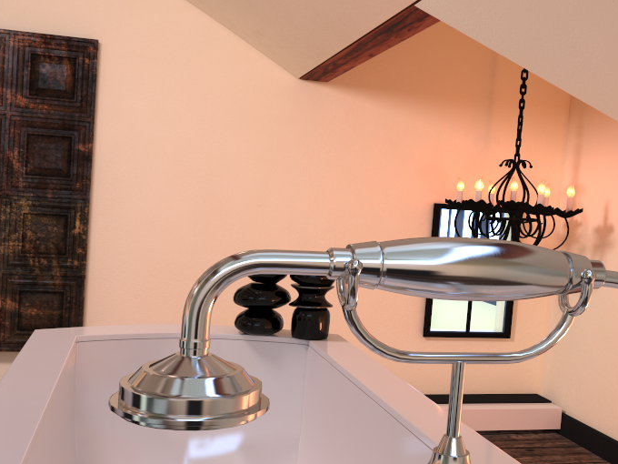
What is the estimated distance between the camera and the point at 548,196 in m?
3.59

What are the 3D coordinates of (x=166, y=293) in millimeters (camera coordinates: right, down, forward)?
(-610, 265, 3516)

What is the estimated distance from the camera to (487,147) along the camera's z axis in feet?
12.4

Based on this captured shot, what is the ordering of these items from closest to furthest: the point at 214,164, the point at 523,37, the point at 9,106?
the point at 523,37 → the point at 9,106 → the point at 214,164

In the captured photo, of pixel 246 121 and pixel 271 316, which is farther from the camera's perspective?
pixel 246 121

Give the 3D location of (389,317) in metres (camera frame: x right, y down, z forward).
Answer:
(0.38, 0.40, 3.74)

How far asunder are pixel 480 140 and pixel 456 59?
1.29ft

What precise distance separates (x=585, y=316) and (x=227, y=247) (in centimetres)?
165

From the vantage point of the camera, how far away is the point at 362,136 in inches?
144

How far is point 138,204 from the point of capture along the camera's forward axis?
3.47 meters

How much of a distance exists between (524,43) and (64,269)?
2266mm

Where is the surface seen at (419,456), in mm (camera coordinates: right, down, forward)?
(185, 376, 1333)

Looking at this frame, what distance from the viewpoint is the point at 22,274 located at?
333 cm

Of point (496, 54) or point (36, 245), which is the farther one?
point (496, 54)

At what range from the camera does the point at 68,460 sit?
184 centimetres

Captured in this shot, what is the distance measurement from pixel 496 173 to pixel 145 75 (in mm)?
1661

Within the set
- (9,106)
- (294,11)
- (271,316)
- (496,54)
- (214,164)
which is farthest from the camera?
(496,54)

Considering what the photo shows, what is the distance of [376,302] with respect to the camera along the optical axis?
3.72 meters

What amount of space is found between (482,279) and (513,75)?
3.62 metres

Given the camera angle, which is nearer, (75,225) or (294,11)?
(294,11)

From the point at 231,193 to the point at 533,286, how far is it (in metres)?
3.19

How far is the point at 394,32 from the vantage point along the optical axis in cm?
247

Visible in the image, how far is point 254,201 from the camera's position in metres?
3.57
